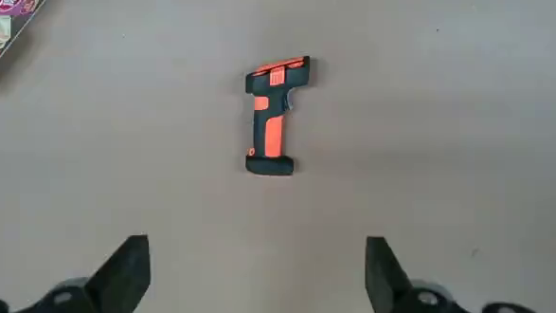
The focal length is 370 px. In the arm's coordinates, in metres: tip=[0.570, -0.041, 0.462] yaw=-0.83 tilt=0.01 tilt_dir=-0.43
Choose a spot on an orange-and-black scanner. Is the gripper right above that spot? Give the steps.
Orange-and-black scanner: at (270, 83)
Going straight down, the gripper lands at: (275, 121)
Error right in the image ≈ -0.008 m
Error up in the image ≈ 0.060 m
Image right, in the arm's axes = (cos(yaw), sin(yaw)) = (cos(-0.83), sin(-0.83)) = (0.675, -0.738)
Image up, in the arm's axes = (-sin(yaw), cos(yaw)) = (0.738, 0.675)
Move = error right × image right + error up × image up = -0.008 × (0.675, -0.738) + 0.060 × (0.738, 0.675) = (0.039, 0.046) m
New position = tip + move = (0.570, -0.041) + (0.039, 0.046) = (0.609, 0.005) m
Distance to move = √(0.039² + 0.046²) = 0.060 m
Lined up (within 0.02 m)? 0.060 ≥ 0.02, so no
